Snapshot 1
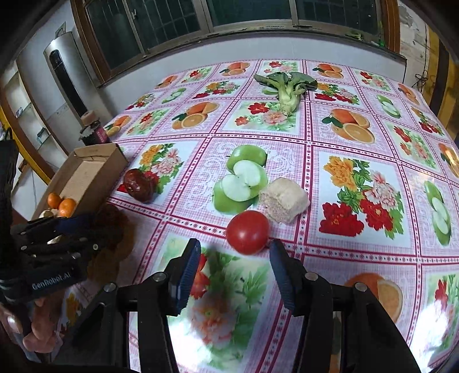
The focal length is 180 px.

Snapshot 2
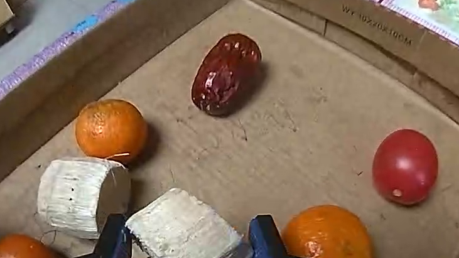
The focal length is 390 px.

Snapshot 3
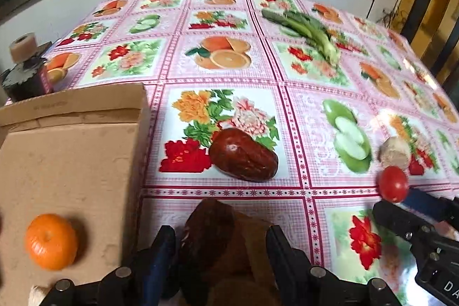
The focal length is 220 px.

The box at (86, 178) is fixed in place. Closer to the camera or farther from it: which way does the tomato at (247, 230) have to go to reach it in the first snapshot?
farther
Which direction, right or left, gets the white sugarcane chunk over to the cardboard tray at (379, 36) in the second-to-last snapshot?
right
